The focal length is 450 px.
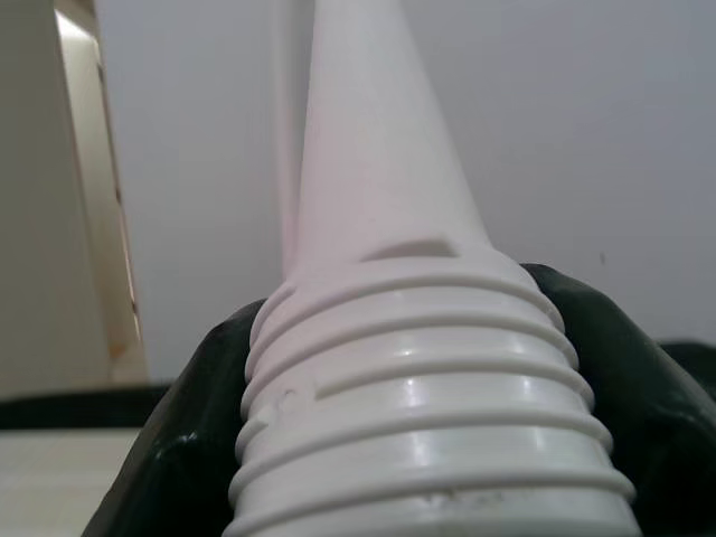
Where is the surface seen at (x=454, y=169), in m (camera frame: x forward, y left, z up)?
(0.081, -0.017, 0.017)

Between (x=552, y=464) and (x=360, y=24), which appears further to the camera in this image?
(x=360, y=24)

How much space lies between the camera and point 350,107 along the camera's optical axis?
0.270 ft

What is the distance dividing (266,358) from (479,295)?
0.031m

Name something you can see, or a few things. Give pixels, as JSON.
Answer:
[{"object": "threads", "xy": [425, 414]}]

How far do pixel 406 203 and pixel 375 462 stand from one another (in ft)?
0.121

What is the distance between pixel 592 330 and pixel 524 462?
24mm

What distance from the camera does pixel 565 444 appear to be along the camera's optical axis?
2.41 inches

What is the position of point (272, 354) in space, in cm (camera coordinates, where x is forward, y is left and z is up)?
(6.3, 1.2, -1.3)

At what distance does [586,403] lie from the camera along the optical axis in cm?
6.5

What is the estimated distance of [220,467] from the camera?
64 millimetres

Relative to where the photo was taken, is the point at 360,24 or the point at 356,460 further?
the point at 360,24

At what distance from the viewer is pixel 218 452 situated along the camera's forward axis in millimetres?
63

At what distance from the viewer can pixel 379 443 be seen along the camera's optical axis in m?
0.059

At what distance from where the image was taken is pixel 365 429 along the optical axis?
0.059 m

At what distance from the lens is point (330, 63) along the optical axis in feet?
0.304
